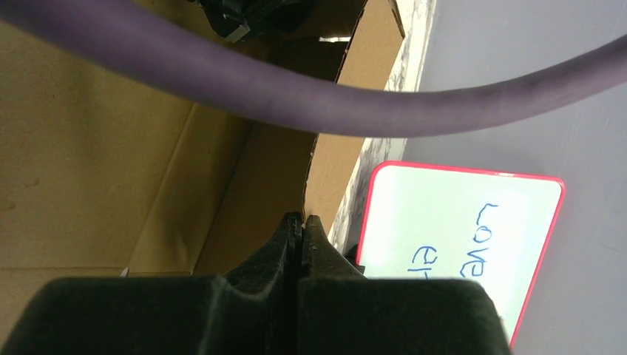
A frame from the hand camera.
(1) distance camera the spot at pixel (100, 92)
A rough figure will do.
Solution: 0.14 m
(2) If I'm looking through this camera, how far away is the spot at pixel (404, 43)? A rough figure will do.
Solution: 0.44 m
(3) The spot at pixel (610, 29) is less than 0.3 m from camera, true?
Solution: nope
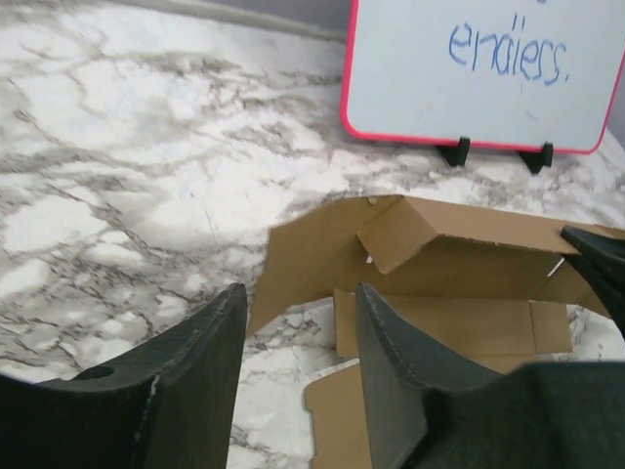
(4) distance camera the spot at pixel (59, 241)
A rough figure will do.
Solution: 0.27 m
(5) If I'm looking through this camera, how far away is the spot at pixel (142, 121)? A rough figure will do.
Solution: 0.35 m
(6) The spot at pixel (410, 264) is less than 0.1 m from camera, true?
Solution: nope
